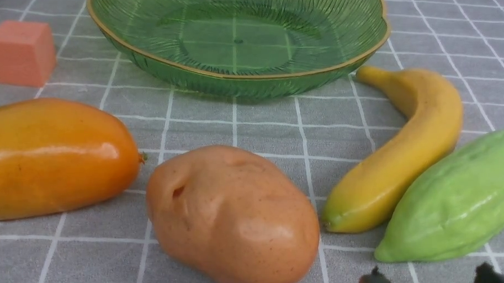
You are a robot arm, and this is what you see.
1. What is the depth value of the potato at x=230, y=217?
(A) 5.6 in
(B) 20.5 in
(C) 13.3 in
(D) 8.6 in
D
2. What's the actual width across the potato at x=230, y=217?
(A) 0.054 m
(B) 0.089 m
B
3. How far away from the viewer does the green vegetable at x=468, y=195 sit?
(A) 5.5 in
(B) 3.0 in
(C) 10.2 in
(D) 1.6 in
C
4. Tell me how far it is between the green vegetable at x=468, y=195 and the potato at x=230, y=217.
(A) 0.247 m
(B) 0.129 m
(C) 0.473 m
B
